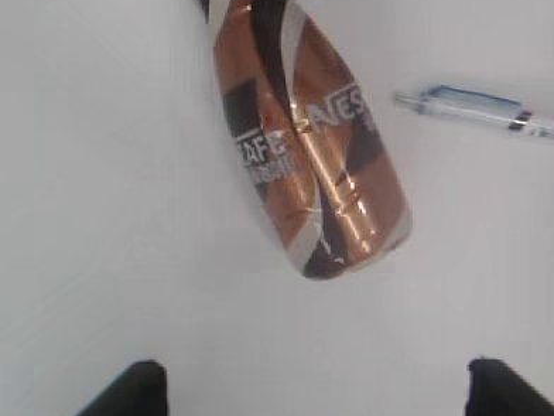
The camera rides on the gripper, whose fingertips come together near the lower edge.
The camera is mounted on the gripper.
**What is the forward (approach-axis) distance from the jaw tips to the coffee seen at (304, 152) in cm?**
16.3 centimetres.

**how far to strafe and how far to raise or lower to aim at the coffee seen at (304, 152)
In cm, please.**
Left by 0.4 centimetres, up by 0.2 centimetres.

